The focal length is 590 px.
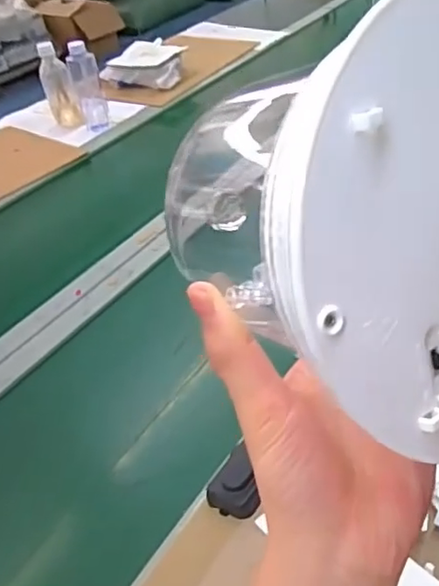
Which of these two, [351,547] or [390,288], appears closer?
[390,288]

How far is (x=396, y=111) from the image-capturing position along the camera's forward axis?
0.499ft

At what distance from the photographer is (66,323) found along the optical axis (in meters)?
0.851

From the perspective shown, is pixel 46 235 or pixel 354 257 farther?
pixel 46 235

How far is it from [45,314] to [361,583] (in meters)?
0.679

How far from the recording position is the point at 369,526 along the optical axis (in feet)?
0.748

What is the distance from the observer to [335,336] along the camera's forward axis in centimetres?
15.6

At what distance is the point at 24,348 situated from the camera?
2.664 feet

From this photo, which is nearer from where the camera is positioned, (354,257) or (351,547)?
(354,257)

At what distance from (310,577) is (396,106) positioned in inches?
7.25

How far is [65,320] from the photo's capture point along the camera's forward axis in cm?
85.0

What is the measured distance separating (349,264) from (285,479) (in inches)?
4.65

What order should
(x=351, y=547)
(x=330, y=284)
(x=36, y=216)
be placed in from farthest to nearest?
(x=36, y=216), (x=351, y=547), (x=330, y=284)

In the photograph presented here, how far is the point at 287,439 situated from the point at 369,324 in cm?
9.3

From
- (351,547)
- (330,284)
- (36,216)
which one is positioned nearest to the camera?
(330,284)

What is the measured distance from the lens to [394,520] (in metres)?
0.229

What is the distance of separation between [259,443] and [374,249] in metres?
0.114

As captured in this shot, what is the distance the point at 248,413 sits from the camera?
0.790ft

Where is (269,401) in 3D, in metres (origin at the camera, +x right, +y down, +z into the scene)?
(0.021, 0.044, 0.237)

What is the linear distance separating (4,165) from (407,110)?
1.185 metres

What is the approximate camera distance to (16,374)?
79.6 cm

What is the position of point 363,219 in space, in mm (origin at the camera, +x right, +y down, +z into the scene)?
(39, -20, 154)

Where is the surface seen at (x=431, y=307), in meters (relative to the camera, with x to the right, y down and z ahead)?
(0.064, 0.004, 0.170)
